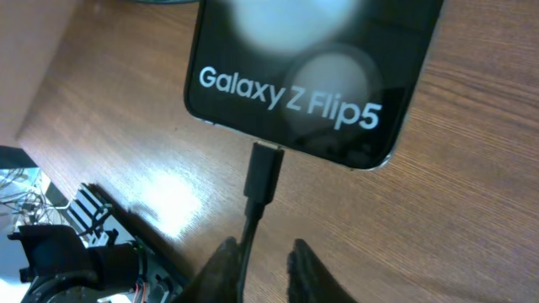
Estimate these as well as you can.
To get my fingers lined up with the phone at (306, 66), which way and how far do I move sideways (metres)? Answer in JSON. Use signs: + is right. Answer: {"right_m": 0.012}
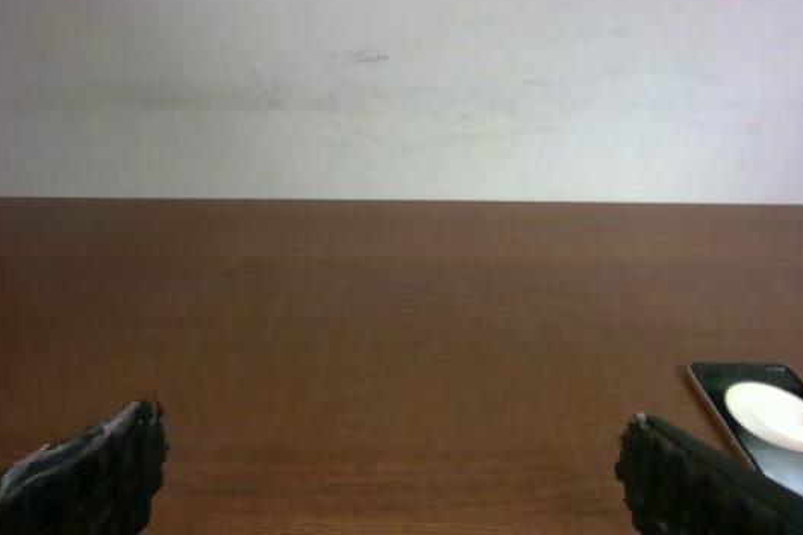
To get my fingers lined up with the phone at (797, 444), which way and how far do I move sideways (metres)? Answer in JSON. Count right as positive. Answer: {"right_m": 0.238}
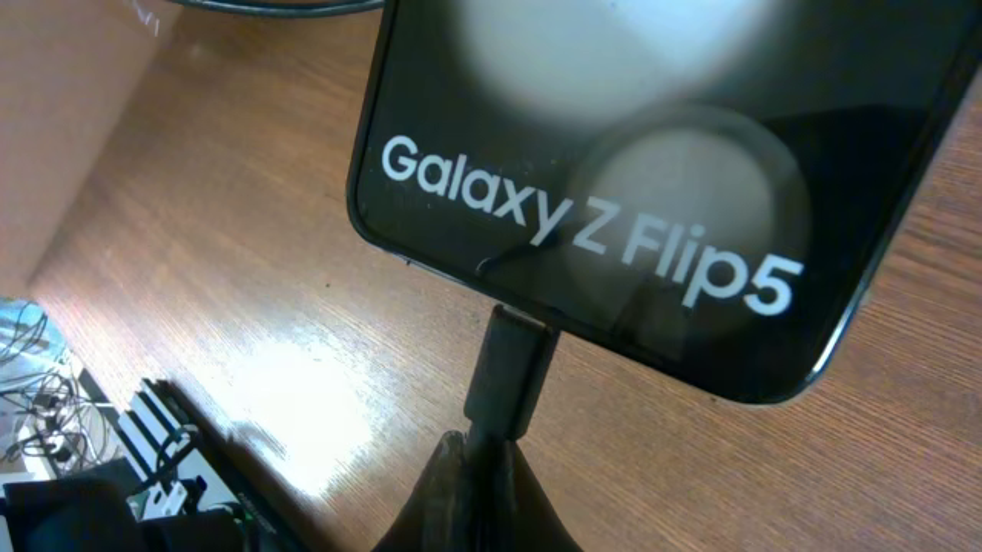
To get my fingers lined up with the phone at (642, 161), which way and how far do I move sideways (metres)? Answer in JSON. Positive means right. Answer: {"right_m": 0.021}
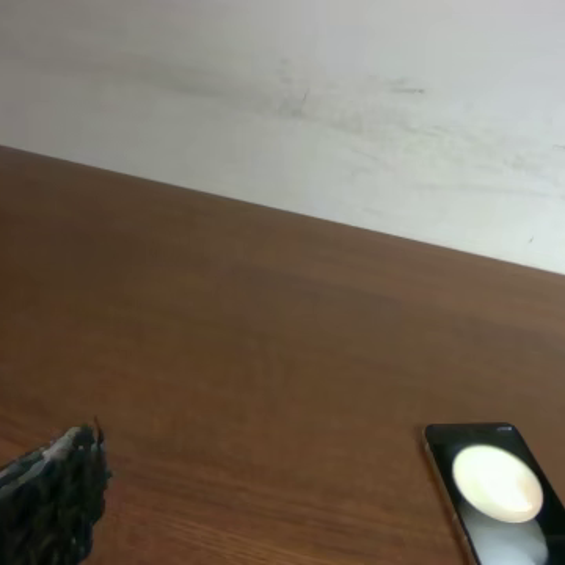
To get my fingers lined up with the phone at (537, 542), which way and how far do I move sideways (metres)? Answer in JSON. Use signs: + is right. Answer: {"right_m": 0.105}
